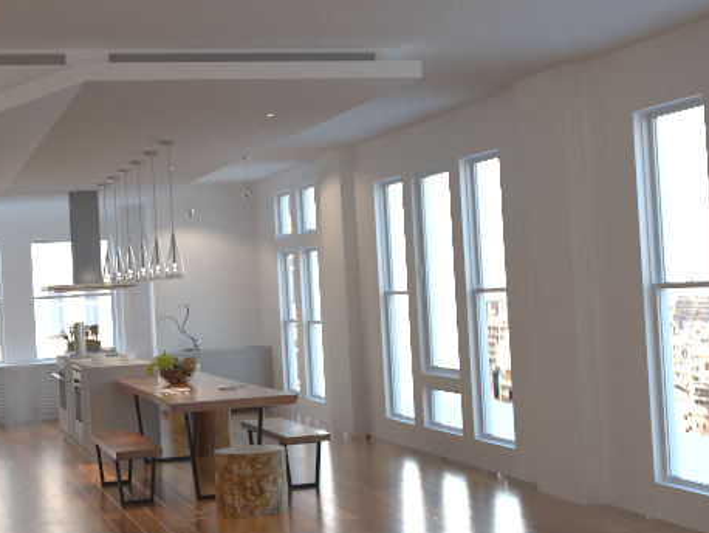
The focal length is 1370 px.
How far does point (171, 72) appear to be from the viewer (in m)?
6.98

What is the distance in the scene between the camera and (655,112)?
7875 millimetres

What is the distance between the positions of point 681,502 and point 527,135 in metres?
2.64

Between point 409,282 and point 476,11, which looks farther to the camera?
point 409,282

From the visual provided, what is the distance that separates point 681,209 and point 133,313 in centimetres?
1012

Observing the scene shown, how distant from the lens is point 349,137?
12.0 meters

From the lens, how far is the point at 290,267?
15.8m

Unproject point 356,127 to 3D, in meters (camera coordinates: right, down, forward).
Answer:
(0.02, -1.14, 11.29)

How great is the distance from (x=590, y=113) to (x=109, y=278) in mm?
6203

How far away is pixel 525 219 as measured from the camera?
29.8 feet

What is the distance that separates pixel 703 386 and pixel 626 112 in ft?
5.42

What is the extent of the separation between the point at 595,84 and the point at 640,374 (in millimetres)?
1770

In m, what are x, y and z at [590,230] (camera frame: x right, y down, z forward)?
(1.45, -0.22, 8.49)

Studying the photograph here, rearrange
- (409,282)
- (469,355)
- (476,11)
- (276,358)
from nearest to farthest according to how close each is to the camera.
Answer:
(476,11) < (469,355) < (409,282) < (276,358)

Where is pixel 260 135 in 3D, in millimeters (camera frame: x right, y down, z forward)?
(-671, -937, 9807)

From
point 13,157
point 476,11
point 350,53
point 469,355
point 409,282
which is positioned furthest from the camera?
point 409,282

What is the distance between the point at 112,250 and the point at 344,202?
15.8 feet

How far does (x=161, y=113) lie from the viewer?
830 cm

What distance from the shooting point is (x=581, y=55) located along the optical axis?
811 centimetres

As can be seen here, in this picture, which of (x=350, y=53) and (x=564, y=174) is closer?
(x=350, y=53)

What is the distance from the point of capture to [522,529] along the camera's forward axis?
7.79 meters

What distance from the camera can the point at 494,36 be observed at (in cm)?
731
